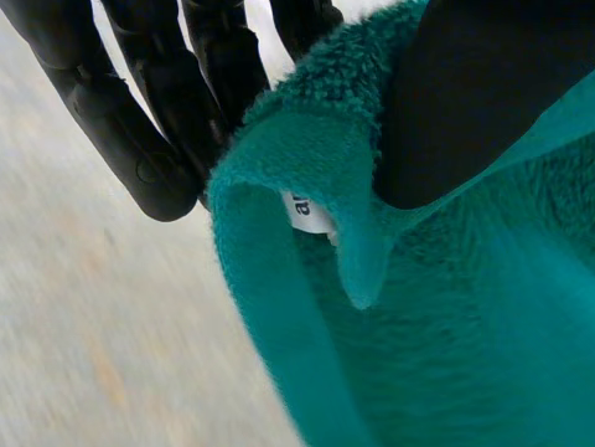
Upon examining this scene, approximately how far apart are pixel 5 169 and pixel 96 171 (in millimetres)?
120

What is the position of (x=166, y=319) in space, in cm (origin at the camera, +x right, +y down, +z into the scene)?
(-15.5, 11.4, 57.4)

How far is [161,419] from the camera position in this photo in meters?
0.534

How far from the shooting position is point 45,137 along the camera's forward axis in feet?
2.126

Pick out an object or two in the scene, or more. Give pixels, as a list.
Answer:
- towel [506,353]
- small white label [300,210]

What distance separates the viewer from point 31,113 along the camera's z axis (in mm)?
658

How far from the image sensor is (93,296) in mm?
579

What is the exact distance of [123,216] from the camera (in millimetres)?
614

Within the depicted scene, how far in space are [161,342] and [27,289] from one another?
17.8 cm

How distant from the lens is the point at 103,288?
0.583 meters

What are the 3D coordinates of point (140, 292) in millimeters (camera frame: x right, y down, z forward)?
(-190, 83, 583)

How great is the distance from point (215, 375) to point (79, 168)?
32.4 centimetres

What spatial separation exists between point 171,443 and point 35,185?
0.368m

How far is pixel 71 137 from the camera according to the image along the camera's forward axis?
0.650 meters

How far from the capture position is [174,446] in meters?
0.526
